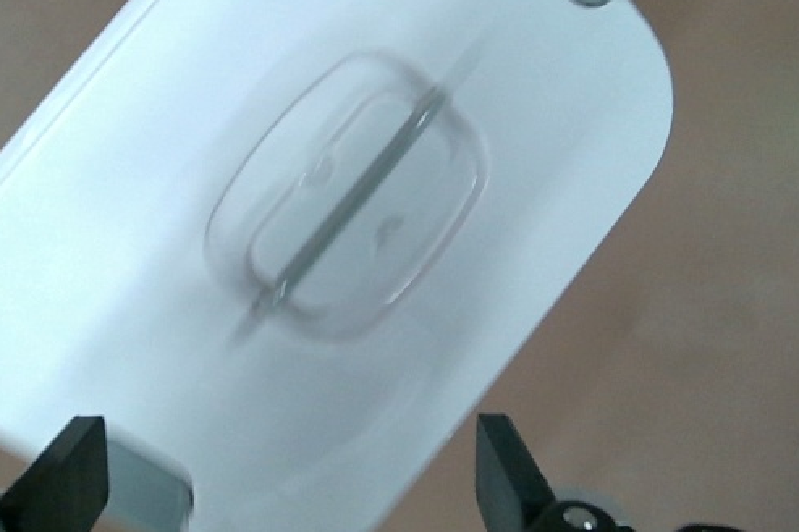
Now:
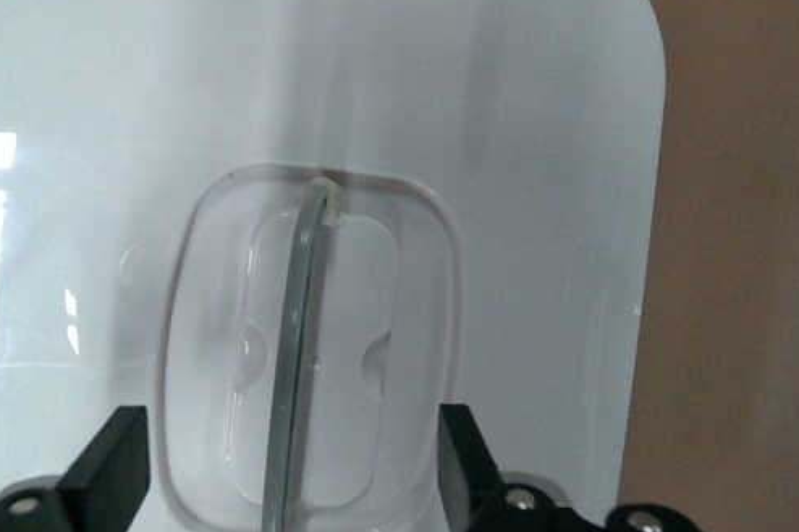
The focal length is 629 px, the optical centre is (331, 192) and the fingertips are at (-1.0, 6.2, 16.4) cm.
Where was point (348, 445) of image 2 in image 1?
[338, 270]
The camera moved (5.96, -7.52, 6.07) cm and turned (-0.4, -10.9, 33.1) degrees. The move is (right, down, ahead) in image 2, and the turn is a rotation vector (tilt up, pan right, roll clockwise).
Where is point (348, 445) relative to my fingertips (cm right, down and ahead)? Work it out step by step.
Same point in image 1: (338, 270)
Lens distortion: small
With the camera's turn undone = (338, 270) rotated by (0.4, 10.9, -33.1) degrees = (494, 217)
Parallax in y = 217 - 445 = -228 px
Pixels from centre = 217 - 192 = 25 px
Depth = (focal length * move down - pixels from centre * move ahead) / parallax = (629 * (-7.52) - 25 * 6.07) / (-228) = (-4730.08 - 151.75) / (-228) = -4881.83 / (-228) = 21.4 cm
Right of the camera = (x - centre x) * depth / focal length = (348 - 331) * 21.4 / 629 = 0.6 cm
Down from the camera = (y - centre y) * depth / focal length = (445 - 192) * 21.4 / 629 = 8.6 cm
Offset = (right, down, depth) - fingertips = (0.6, 8.6, 21.4) - (-1.0, 6.2, 16.4) = (1.6, 2.4, 5.0) cm
Is that point where the fingertips would close? no
